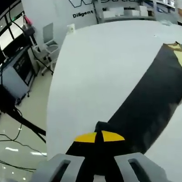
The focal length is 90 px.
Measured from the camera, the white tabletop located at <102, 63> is 0.245 metres away.
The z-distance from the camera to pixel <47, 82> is 1.660 metres.
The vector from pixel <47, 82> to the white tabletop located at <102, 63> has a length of 1.669 metres.
